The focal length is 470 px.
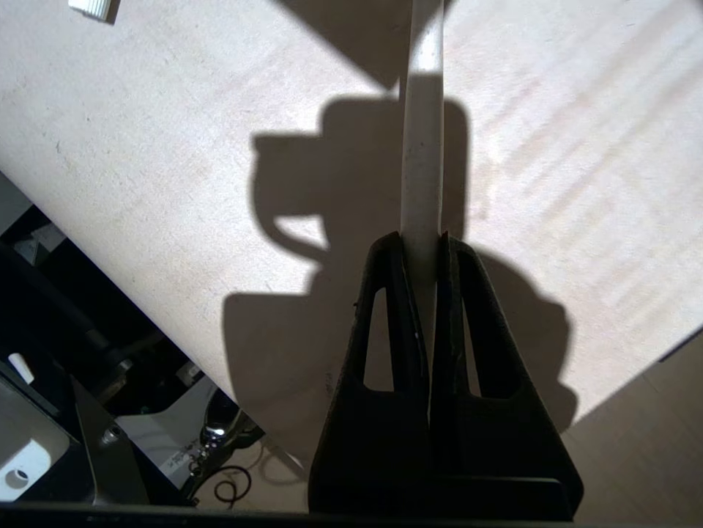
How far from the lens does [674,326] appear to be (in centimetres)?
15.9

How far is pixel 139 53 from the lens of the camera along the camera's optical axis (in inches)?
5.65

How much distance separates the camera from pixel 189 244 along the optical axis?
0.16 m

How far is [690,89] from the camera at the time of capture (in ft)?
0.47

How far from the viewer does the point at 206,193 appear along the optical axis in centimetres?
15.2

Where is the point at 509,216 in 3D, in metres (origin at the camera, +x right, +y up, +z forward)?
(0.052, 0.016, 0.152)

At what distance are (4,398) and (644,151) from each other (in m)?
0.34

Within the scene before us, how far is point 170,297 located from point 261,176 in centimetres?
5.1

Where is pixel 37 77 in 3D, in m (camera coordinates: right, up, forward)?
(-0.093, 0.055, 0.146)

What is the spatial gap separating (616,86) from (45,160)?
0.18 m

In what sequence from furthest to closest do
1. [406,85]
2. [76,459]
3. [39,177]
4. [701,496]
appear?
1. [701,496]
2. [76,459]
3. [39,177]
4. [406,85]

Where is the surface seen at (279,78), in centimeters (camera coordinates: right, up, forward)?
(-2.2, 5.6, 14.4)

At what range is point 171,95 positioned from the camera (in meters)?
0.15

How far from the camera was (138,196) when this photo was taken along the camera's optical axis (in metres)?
0.15

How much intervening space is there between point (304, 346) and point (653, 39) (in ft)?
0.48

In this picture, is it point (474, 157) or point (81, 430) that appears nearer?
point (474, 157)

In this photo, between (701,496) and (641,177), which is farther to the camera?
(701,496)

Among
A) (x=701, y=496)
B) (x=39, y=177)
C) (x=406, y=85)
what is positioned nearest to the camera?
(x=406, y=85)

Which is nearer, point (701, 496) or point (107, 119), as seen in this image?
point (107, 119)

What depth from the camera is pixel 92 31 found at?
0.14 meters

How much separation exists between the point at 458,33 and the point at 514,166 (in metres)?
0.04

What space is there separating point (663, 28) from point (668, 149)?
37 mm

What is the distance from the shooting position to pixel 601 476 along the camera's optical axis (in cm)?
103.2
